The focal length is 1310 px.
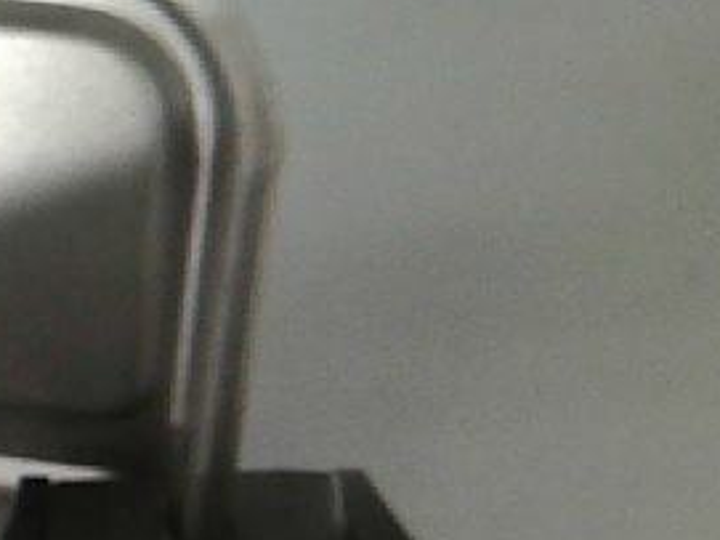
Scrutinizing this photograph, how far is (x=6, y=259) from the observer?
117mm

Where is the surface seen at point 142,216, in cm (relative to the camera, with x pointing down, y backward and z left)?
(-0.5, -11.6, 1.9)

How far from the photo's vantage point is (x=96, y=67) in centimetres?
11.1

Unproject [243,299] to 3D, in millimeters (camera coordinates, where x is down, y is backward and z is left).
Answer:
(3, -116, 10)

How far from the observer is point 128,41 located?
109 millimetres

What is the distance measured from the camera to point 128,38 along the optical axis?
10.9cm

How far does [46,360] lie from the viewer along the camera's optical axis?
121 mm

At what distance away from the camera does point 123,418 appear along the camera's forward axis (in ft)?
0.401

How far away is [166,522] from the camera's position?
0.351 ft

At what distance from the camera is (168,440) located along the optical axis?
0.389ft

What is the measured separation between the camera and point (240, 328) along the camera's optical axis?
11.6 cm

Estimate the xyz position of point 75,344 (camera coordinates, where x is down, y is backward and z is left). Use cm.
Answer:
(0.7, -12.0, 2.6)
